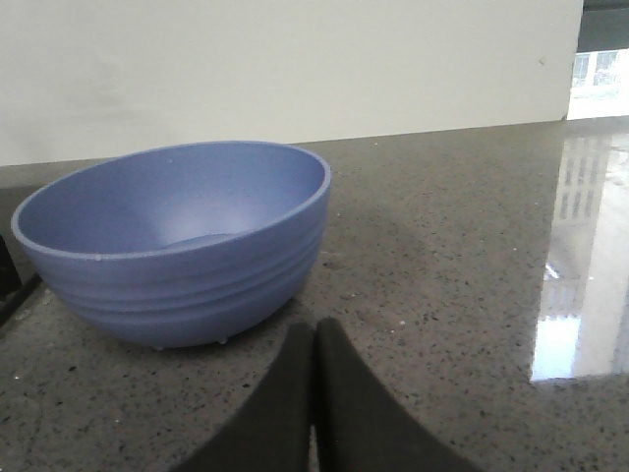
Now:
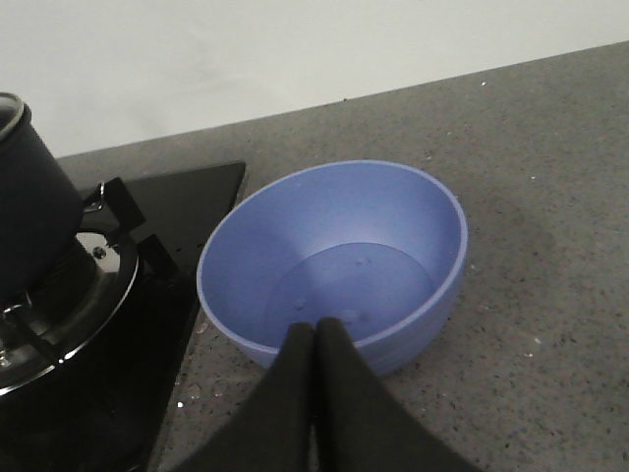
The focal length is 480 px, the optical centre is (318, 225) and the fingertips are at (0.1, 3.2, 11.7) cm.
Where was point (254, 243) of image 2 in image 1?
[105, 212]
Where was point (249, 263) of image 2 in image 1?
[94, 231]
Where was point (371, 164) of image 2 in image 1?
[251, 145]
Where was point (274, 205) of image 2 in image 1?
[138, 179]
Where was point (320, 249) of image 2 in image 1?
[186, 237]
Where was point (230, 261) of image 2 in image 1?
[71, 220]
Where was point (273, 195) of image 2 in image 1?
[139, 167]
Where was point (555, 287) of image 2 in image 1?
[422, 279]
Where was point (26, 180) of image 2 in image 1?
out of view
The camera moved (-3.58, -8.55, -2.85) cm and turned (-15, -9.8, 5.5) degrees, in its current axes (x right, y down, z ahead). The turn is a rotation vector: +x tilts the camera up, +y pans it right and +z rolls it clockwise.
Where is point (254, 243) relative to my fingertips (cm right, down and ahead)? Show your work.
Same point in image 1: (105, 212)
Lens distortion: small
Corrected for the turn = (105, 212) rotated by (15, 9.8, -5.5) degrees = (186, 104)
Disparity in y = 104 − 243 = -139 px
Pixels from centre = 104 − 225 = -121 px
Depth = (focal length × move down − pixels from centre × move ahead) ÷ disparity = (480 × (-8.55) − (-121) × (-2.85)) ÷ (-139) = (-4104 − 344.85) ÷ (-139) = -4448.85 ÷ (-139) = 32.0 cm
Right of the camera = (x − centre x) × depth ÷ focal length = (254 − 318) × 32.0 ÷ 480 = -4.3 cm
Down from the camera = (y − centre y) × depth ÷ focal length = (243 − 225) × 32.0 ÷ 480 = 1.2 cm
From the fingertips = (right, down, depth) − fingertips = (-4.3, 1.2, 32.0) − (0.1, 3.2, 11.7) = (-4.4, -2.0, 20.3) cm
Would closing now pinch that exact spot? no
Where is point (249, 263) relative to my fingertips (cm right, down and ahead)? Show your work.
Same point in image 1: (94, 231)
Lens distortion: small
Corrected for the turn = (94, 231) rotated by (15, 9.8, -5.5) degrees = (179, 124)
Disparity in y = 124 − 263 = -139 px
Pixels from centre = 124 − 225 = -101 px
Depth = (focal length × move down − pixels from centre × move ahead) ÷ disparity = (480 × (-8.55) − (-101) × (-2.85)) ÷ (-139) = (-4104 − 287.85) ÷ (-139) = -4391.85 ÷ (-139) = 31.6 cm
Right of the camera = (x − centre x) × depth ÷ focal length = (249 − 318) × 31.6 ÷ 480 = -4.5 cm
Down from the camera = (y − centre y) × depth ÷ focal length = (263 − 225) × 31.6 ÷ 480 = 2.5 cm
From the fingertips = (right, down, depth) − fingertips = (-4.5, 2.5, 31.6) − (0.1, 3.2, 11.7) = (-4.6, -0.7, 19.9) cm
Would closing now pinch that exact spot? no
